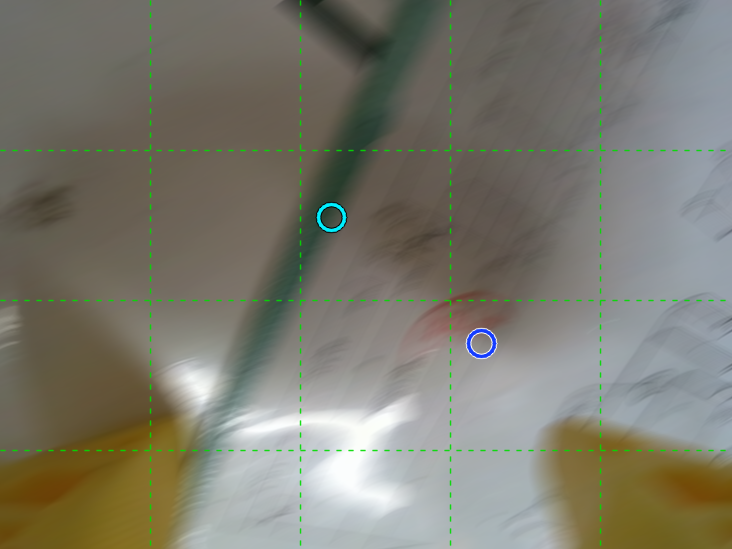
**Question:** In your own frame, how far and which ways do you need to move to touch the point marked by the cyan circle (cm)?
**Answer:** 0.7cm to the left; 4.5cm up; 1.3cm forward

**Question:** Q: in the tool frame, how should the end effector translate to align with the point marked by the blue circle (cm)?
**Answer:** 2.6cm to the right; 1.0cm up

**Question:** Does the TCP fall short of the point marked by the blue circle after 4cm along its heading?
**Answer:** no

